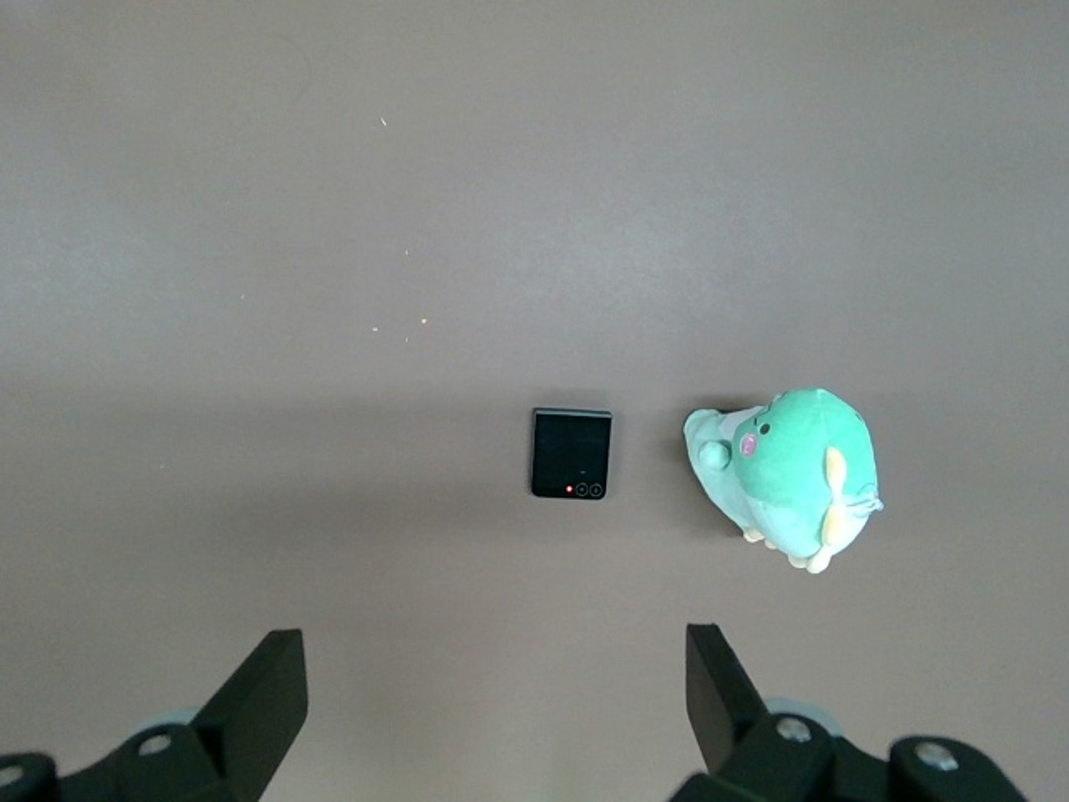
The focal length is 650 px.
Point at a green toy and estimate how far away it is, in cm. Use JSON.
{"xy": [789, 466], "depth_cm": 43.6}
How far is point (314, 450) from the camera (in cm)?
60.8
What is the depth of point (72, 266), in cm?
58.2
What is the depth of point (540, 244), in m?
0.585
